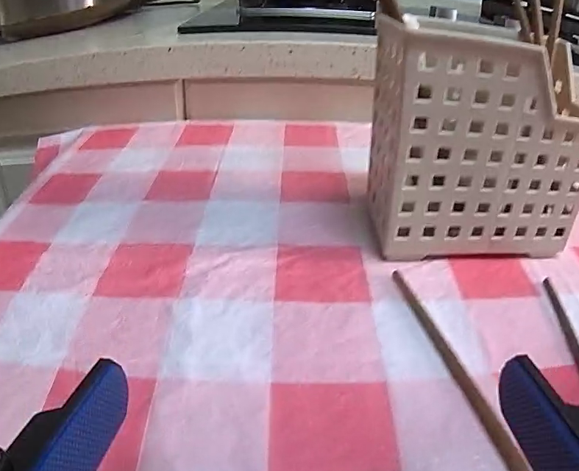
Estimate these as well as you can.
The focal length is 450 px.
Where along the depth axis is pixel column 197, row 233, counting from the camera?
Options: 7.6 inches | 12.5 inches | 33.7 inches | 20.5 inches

12.5 inches

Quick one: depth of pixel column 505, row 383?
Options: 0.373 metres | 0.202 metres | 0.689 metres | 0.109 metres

0.109 metres

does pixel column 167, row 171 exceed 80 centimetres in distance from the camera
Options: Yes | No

No

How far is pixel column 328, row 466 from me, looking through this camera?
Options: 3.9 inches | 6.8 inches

6.8 inches

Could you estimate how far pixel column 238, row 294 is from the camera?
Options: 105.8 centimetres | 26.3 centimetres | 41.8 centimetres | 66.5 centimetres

26.3 centimetres

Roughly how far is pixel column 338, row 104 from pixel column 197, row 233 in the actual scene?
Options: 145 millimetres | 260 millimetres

260 millimetres

